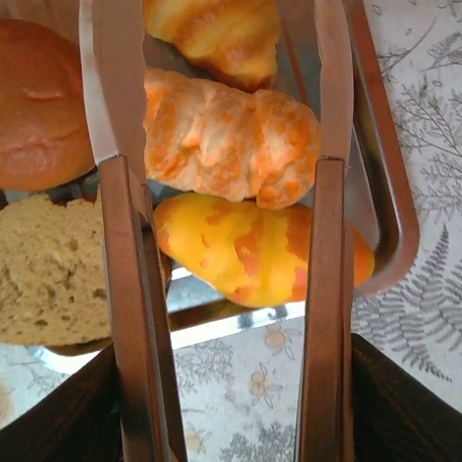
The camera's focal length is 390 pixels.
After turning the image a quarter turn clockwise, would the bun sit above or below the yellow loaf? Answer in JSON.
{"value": "above"}
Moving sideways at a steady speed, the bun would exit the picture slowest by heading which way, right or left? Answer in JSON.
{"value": "right"}
